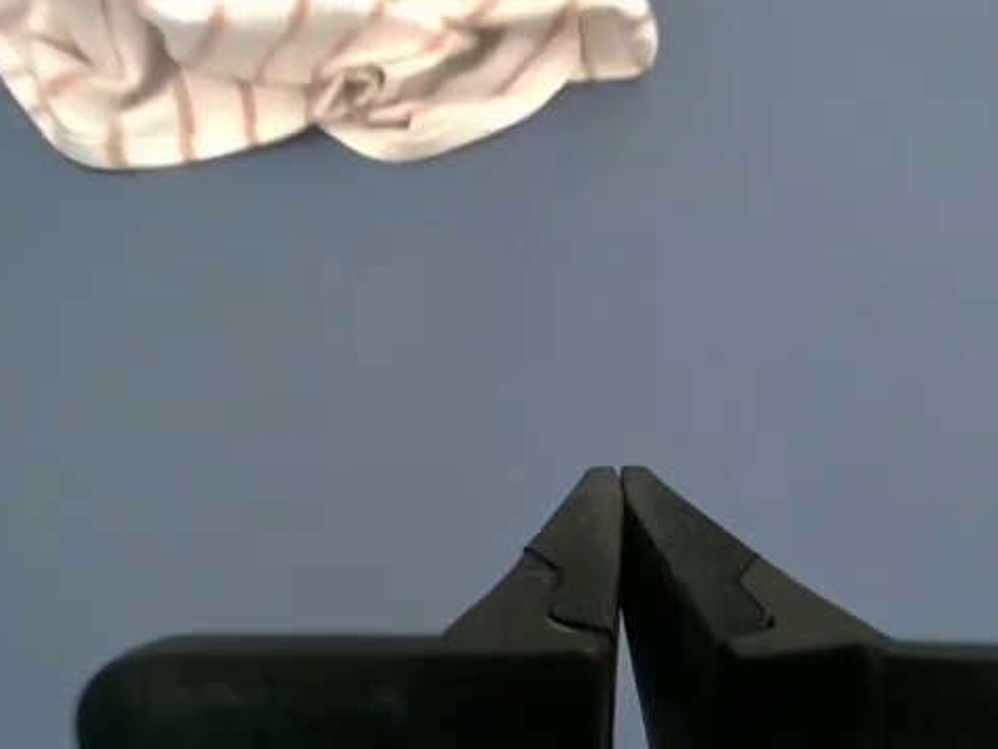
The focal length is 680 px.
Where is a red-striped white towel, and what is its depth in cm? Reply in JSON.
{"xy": [152, 82], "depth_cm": 34.1}
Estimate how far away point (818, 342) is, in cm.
31.9
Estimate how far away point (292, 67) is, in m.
0.341
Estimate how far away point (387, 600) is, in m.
0.252
